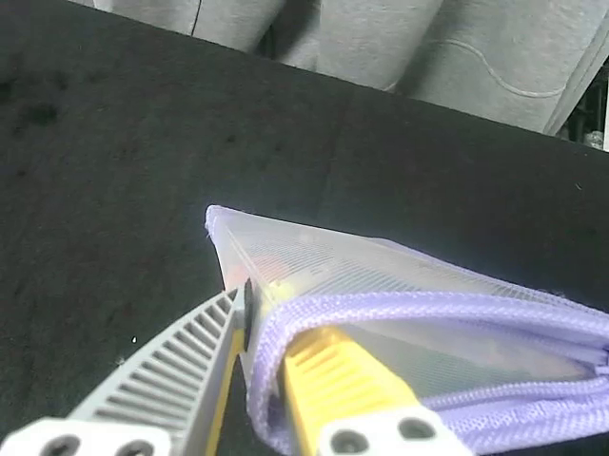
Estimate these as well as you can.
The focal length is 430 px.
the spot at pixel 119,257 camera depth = 342 millimetres
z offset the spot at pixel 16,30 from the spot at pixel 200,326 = 327 millimetres
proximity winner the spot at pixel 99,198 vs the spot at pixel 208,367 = the spot at pixel 208,367
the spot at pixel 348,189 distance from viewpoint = 368 millimetres
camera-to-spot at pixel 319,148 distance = 383 millimetres
